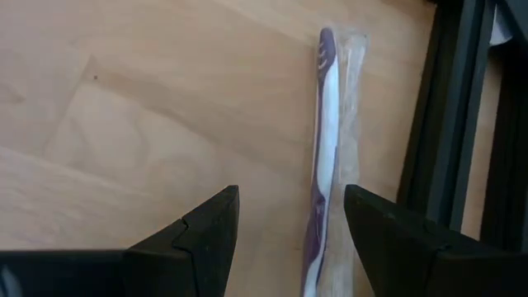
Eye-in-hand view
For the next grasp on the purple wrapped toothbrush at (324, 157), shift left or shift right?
Right, I think.
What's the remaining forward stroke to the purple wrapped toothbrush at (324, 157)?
Roughly 1.6 cm.
